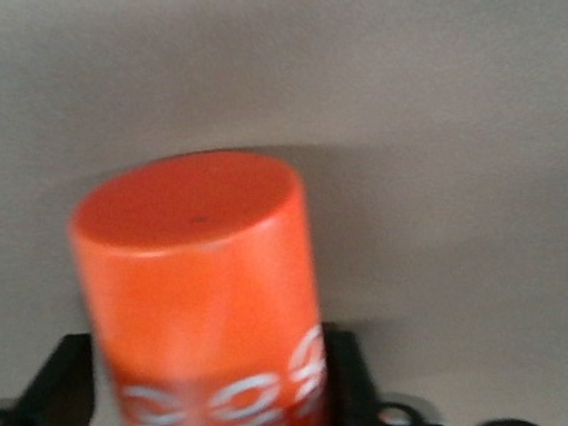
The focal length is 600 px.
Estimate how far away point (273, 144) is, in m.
0.136
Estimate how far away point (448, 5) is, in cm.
12.6
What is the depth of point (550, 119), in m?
0.134
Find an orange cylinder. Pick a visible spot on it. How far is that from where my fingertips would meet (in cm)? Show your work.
Where the fingertips would meet: at (211, 361), depth: about 16.4 cm
Orange cylinder: at (193, 260), depth: about 10.1 cm
Ahead = object depth - fingertip depth = 10.1 - 16.4 = -6.3 cm
Right of the fingertips: about 0.1 cm
Down from the fingertips: about -4.1 cm
Total distance = sqrt(ahead^2 + right^2 + down^2) = sqrt((-6.3)^2 + 0.1^2 + (-4.1)^2) = 7.5 cm
